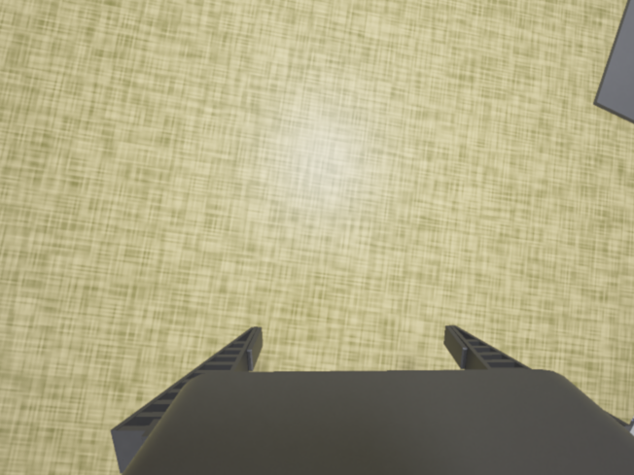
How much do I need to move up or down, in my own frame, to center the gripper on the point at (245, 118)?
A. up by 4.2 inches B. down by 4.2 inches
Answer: A
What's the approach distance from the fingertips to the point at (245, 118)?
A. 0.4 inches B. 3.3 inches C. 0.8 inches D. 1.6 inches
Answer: B
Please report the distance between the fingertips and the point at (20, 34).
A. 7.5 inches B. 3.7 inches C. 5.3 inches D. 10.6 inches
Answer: D
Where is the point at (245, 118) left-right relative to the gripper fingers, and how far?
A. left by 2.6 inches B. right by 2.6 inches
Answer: A
